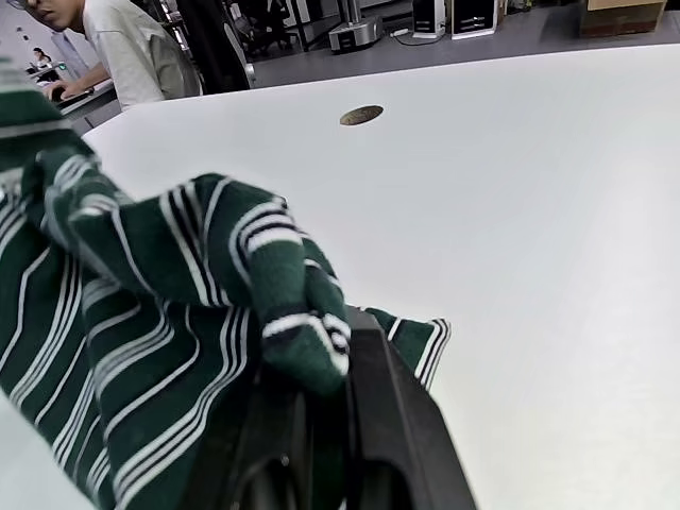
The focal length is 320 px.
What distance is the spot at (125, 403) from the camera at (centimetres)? Roughly 9.9cm.
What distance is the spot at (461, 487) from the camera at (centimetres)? Roughly 5.2cm.
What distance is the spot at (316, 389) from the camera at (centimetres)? Roughly 6.2cm.
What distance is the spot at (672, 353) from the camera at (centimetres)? Roughly 14.1cm.
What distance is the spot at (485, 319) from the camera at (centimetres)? Roughly 17.2cm.
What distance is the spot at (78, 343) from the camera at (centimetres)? Roughly 13.0cm.
